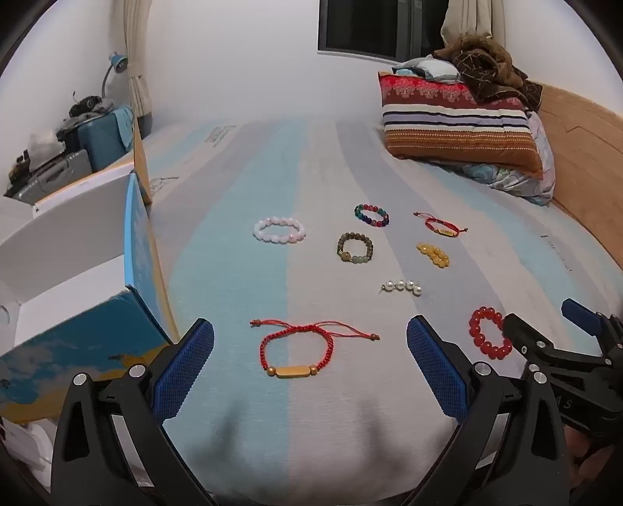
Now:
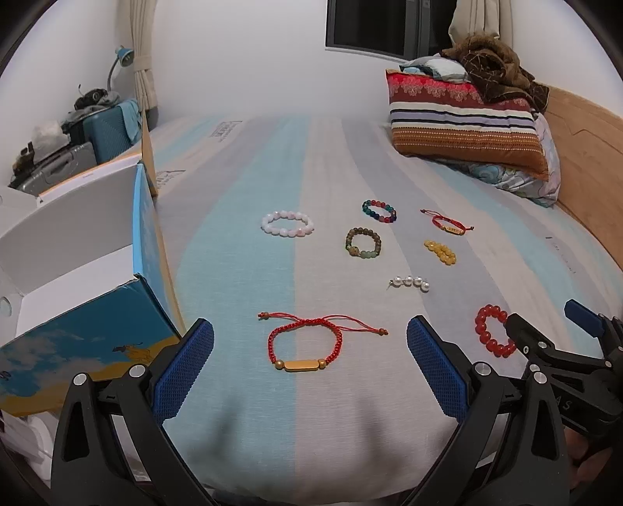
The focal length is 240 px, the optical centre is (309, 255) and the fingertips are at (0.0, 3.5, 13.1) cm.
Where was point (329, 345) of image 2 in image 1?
[320, 352]
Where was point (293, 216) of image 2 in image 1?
[284, 222]
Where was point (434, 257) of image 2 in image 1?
[427, 260]
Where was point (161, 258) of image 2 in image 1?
[154, 266]
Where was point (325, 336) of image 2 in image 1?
[317, 342]
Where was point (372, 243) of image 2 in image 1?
[363, 248]
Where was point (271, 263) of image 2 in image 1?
[264, 269]
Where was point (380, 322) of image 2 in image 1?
[372, 328]
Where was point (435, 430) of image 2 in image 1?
[433, 432]
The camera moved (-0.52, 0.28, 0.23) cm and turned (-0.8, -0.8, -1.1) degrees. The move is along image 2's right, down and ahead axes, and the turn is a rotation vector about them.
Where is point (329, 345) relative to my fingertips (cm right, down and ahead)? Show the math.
Same point in image 1: (320, 352)
Lens distortion: small
With the camera's turn undone = (320, 352) rotated by (0.8, 0.8, 1.1) degrees = (321, 348)
Disparity in x = 321 - 329 = -8 px, too small to triangulate
Estimated depth: about 20.9 cm
Right of the camera: about 1.8 cm
Down from the camera: about 8.3 cm
From the fingertips = (right, down, depth) - fingertips = (1.8, 8.3, 20.9) - (0.0, 3.5, 13.1) = (1.8, 4.8, 7.8) cm
Is that point where the fingertips would close? no
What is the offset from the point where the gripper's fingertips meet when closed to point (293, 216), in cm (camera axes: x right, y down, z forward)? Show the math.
Same point in image 1: (284, 222)
Lens distortion: small
With the camera's turn undone = (284, 222) rotated by (0.8, 0.8, 1.1) degrees = (288, 218)
Disparity in x = 288 - 293 = -5 px, too small to triangulate
Estimated depth: about 36.6 cm
Right of the camera: about -2.6 cm
Down from the camera: about -6.0 cm
From the fingertips = (right, down, depth) - fingertips = (-2.6, -6.0, 36.6) - (0.0, 3.5, 13.1) = (-2.6, -9.5, 23.5) cm
Is that point where the fingertips would close? no
